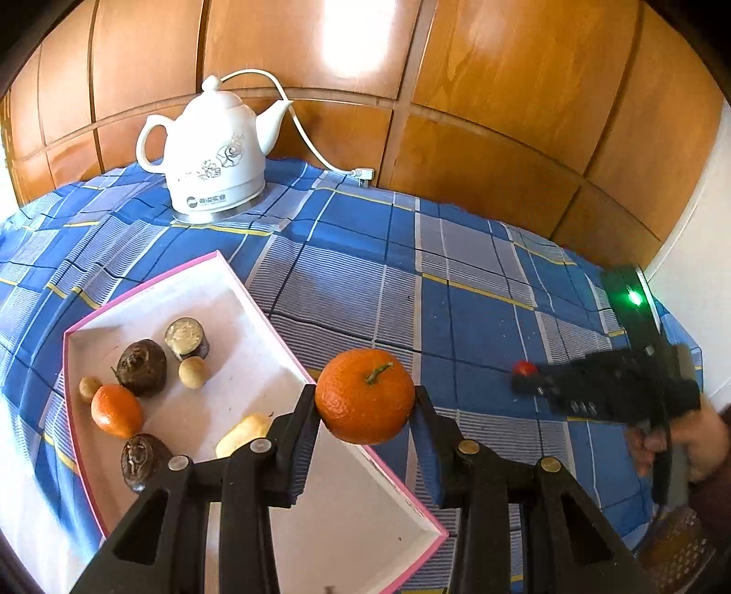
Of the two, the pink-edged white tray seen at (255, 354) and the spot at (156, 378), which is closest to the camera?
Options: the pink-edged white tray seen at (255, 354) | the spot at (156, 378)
the spot at (156, 378)
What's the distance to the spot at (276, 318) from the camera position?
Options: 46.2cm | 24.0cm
24.0cm
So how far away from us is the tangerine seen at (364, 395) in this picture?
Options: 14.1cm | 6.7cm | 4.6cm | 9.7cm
9.7cm
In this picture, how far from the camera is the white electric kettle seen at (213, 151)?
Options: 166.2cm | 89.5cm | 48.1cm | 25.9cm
25.9cm
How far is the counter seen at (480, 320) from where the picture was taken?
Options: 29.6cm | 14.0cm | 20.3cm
29.6cm
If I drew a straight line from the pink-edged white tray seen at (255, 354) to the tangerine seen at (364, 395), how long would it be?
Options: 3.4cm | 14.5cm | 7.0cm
14.5cm
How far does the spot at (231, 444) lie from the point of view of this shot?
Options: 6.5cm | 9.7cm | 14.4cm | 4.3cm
14.4cm
